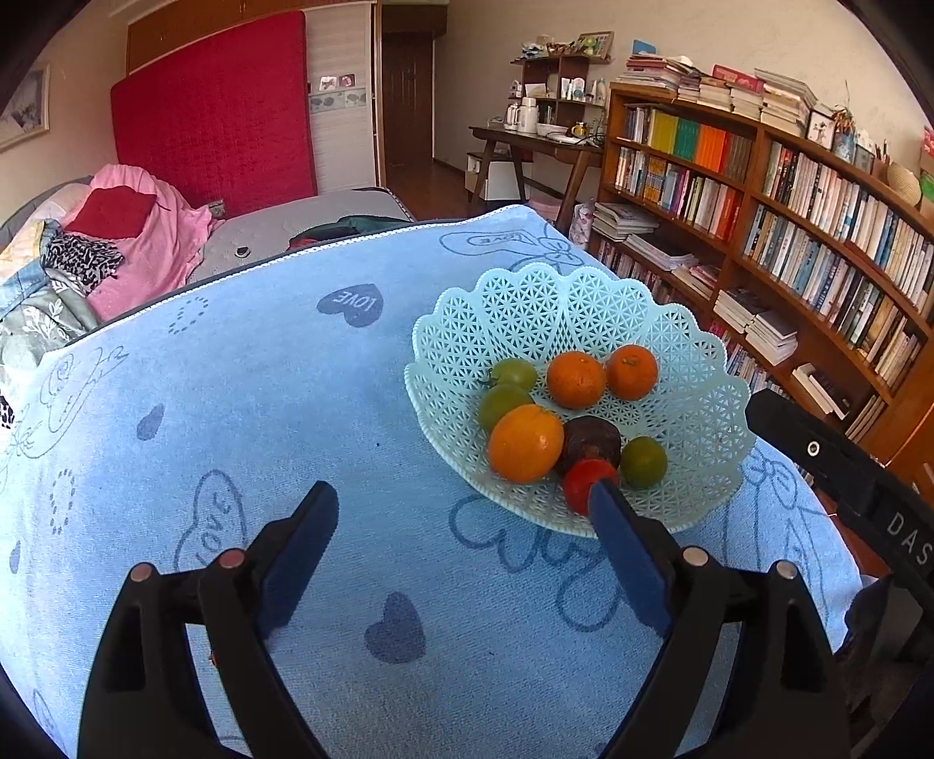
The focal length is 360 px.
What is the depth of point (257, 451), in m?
0.210
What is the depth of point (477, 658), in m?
0.137
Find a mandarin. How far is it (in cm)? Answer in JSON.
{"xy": [630, 367], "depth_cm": 22.6}
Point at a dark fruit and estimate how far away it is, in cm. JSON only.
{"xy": [588, 436], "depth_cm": 18.7}
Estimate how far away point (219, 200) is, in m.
2.076
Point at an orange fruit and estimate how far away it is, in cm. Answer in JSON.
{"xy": [523, 449], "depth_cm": 17.1}
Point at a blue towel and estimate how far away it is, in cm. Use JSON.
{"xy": [452, 628], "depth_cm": 14.8}
